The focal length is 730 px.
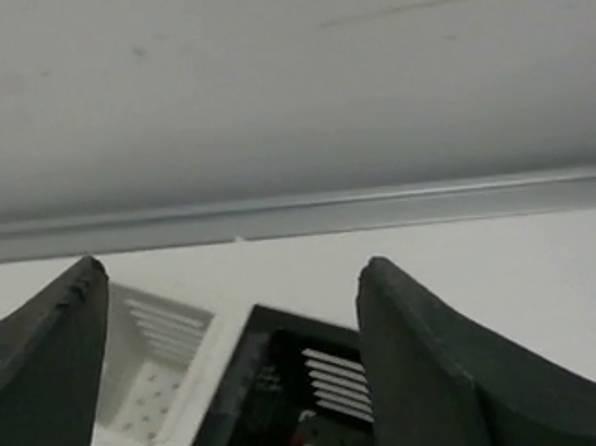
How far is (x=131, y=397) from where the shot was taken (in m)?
0.469

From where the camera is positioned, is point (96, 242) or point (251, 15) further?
point (96, 242)

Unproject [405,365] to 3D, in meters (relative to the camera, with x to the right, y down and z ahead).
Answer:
(0.013, 0.018, 0.095)

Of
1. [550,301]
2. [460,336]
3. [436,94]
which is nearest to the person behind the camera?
[460,336]

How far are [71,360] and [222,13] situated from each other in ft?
1.364

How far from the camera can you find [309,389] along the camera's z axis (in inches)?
16.53

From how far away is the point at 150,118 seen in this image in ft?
1.837

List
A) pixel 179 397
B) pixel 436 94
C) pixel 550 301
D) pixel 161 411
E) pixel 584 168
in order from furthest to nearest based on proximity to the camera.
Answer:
pixel 584 168
pixel 436 94
pixel 550 301
pixel 161 411
pixel 179 397

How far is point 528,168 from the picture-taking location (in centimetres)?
60.4

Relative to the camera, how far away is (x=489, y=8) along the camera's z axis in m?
0.484

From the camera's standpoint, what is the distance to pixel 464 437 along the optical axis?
75mm

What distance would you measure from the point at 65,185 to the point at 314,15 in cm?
27.3

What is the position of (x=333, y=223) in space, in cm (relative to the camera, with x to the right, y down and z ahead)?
(2.7, 0.0, 58.5)

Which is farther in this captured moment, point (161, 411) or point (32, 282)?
point (32, 282)

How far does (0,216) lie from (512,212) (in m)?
0.443

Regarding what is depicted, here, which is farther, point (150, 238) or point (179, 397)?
point (150, 238)

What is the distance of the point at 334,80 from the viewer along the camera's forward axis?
532 millimetres

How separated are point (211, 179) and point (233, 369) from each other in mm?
279

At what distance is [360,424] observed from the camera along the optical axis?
1.418 ft

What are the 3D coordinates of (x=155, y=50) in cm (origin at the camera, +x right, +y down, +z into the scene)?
(-10.2, -12.4, 50.7)

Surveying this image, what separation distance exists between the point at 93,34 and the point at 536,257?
13.72 inches

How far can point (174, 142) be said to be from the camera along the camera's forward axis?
58.1cm
